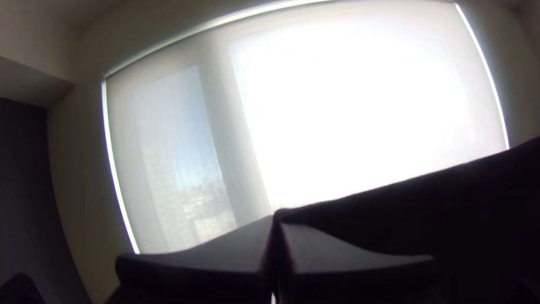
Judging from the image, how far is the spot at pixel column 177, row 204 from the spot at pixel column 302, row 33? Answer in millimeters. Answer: Approximately 864 mm.
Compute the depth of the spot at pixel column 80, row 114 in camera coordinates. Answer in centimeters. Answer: Looks like 95.1 cm.
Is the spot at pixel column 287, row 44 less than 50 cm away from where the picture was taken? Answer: No.
